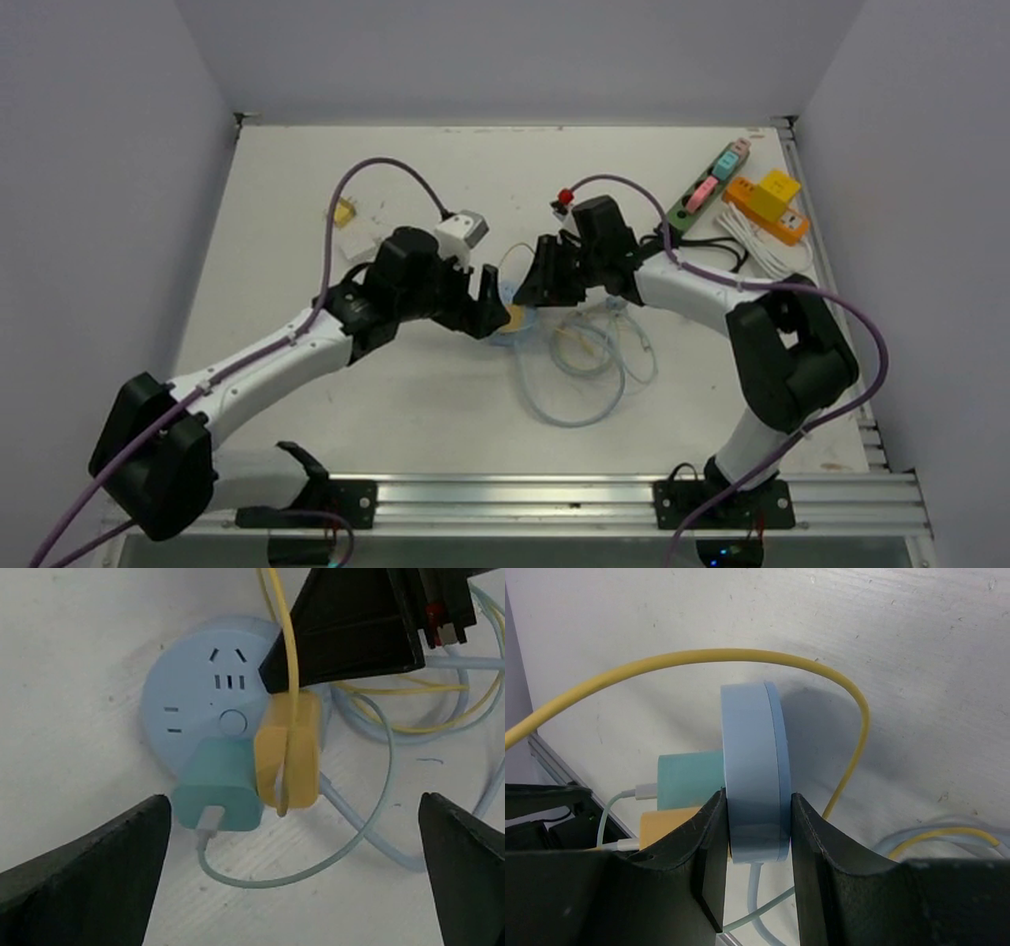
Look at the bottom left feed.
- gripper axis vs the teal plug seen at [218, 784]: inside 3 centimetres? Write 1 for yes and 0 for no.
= 0
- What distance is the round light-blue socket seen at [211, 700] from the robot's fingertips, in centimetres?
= 11.0
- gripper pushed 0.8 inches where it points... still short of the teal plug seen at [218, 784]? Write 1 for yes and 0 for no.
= 1
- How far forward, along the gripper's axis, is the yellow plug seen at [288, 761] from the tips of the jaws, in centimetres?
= 4.5
